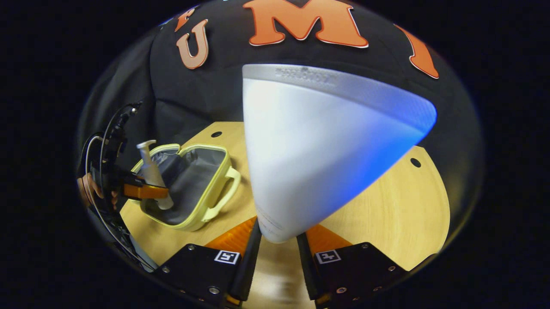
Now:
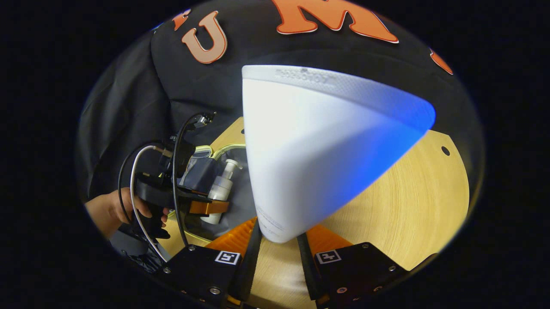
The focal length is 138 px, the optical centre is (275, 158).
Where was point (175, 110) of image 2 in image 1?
[158, 109]
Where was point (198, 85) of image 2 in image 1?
[181, 88]
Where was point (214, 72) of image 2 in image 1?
[195, 78]
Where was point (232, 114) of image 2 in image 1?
[208, 118]
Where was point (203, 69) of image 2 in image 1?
[187, 73]
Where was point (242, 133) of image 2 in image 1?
[211, 137]
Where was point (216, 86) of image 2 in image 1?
[196, 91]
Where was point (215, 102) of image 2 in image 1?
[194, 105]
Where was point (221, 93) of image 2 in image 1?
[199, 98]
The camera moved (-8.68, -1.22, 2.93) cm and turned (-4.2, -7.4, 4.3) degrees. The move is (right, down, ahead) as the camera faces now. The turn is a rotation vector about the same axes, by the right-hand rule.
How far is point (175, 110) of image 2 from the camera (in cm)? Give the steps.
Match in image 1: (158, 109)
Lens distortion: too large to triangulate
Depth by eye: about 75.0 cm
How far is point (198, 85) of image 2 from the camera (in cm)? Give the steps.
Match in image 1: (181, 88)
Lens distortion: too large to triangulate
Depth by eye: about 59.2 cm
